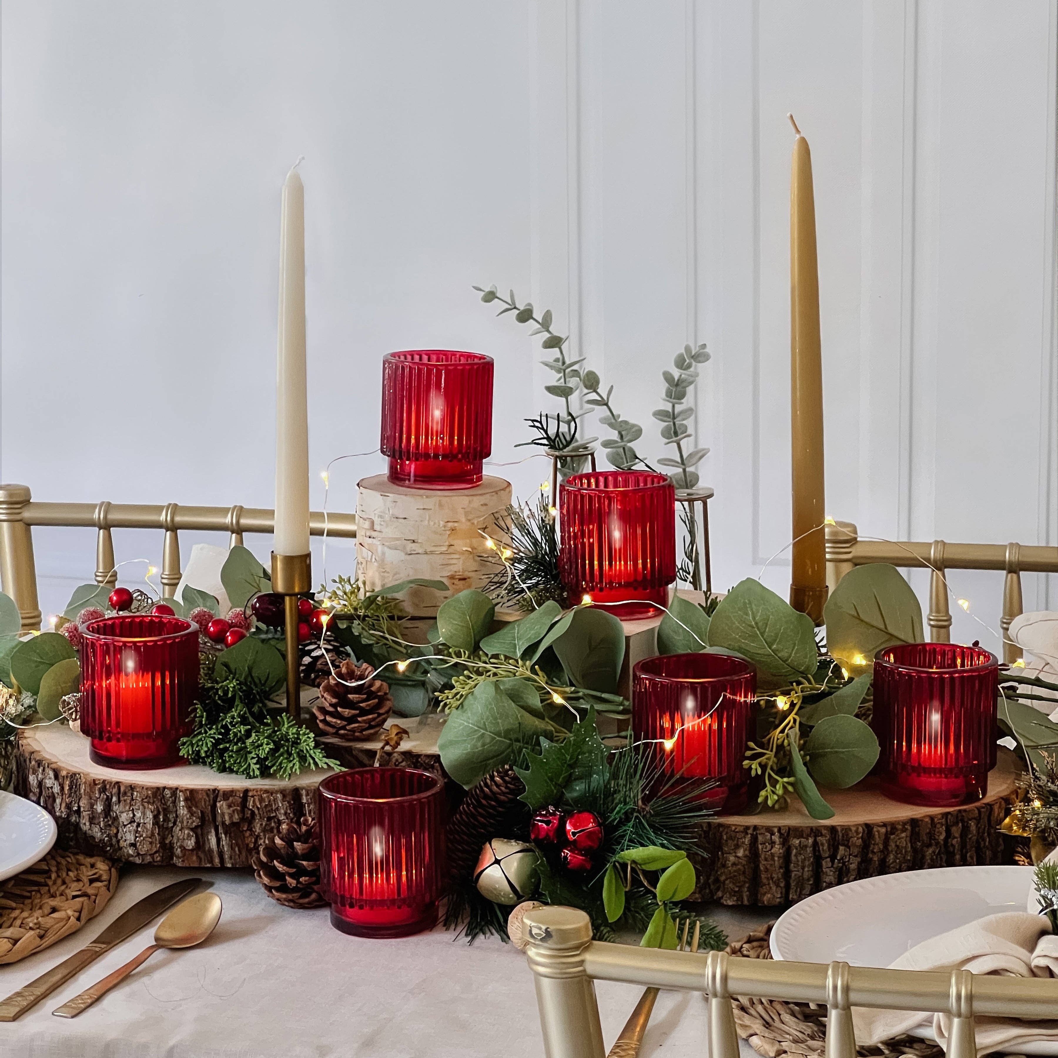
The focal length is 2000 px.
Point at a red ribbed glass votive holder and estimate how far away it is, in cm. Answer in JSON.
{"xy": [936, 721], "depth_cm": 104.4}
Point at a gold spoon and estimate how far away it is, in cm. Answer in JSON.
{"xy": [166, 935], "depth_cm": 99.6}
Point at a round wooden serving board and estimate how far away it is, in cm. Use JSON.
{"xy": [848, 842], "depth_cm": 103.0}
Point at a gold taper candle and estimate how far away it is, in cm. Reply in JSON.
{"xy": [805, 393], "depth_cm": 115.0}
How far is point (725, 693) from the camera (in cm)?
102.0
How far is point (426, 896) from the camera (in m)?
1.017
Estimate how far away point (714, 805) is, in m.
1.032
